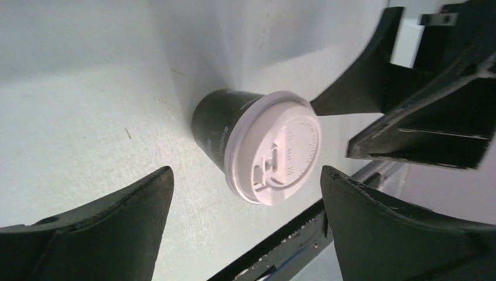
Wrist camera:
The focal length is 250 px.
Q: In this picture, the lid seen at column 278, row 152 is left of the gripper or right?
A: The answer is right.
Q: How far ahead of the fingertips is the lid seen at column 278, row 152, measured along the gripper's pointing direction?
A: 23 mm more.
